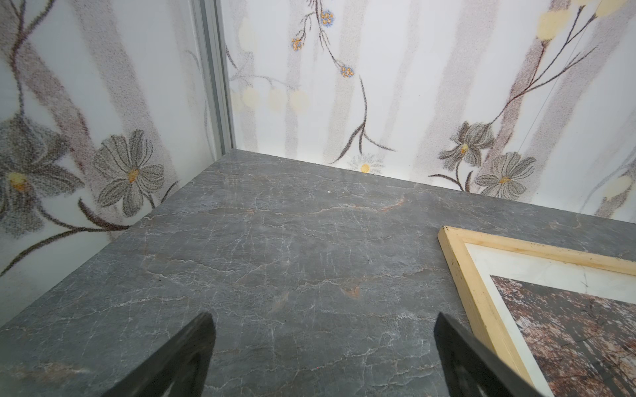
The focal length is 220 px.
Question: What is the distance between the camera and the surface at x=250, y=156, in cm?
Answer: 46.2 centimetres

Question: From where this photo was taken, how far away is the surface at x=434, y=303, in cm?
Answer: 23.8 centimetres

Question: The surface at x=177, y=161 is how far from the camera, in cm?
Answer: 38.5 centimetres

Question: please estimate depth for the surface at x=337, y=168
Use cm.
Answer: 46.4 centimetres

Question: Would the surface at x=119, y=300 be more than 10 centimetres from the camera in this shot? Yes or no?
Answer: Yes

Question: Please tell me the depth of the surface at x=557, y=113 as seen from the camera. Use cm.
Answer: 39.5 centimetres

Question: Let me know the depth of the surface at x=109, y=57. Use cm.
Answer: 25.9 centimetres

